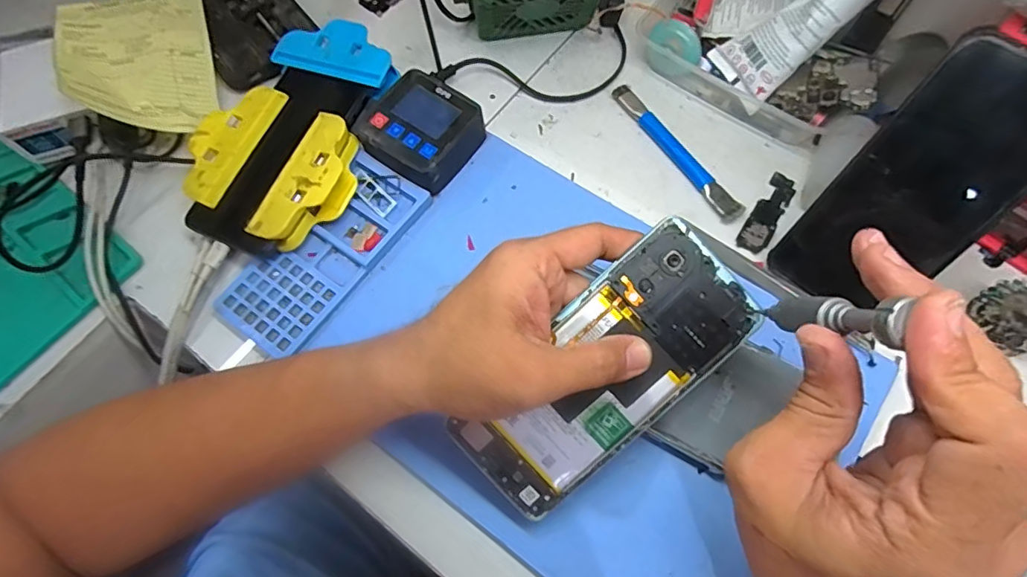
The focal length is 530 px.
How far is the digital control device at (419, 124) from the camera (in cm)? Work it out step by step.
Opposite edges: (372, 101), (466, 164)
Actual span across the view: about 8.4 cm
Apparent span = sqrt((466 - 372)^2 + (164 - 101)^2) = 113 px
Distance = focal length * actual span / apparent span = 530 * 8.4 / 113 = 39.4 cm
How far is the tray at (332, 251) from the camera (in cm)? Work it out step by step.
Opposite edges: (393, 174), (246, 338)
Actual span across the view: about 15.1 cm
Apparent span = sqrt((393 - 246)^2 + (338 - 174)^2) = 220 px
Distance = focal length * actual span / apparent span = 530 * 15.1 / 220 = 36.4 cm
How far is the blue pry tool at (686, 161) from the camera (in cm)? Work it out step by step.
Opposite edges: (613, 89), (737, 217)
Actual span across the view: about 13.4 cm
Apparent span = sqrt((737 - 613)^2 + (217 - 89)^2) = 178 px
Distance = focal length * actual span / apparent span = 530 * 13.4 / 178 = 39.9 cm
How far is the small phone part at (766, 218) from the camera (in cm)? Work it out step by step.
Opposite edges: (788, 178), (747, 250)
Actual span across the view: about 5.9 cm
Apparent span = sqrt((788 - 747)^2 + (250 - 178)^2) = 83 px
Distance = focal length * actual span / apparent span = 530 * 5.9 / 83 = 37.7 cm
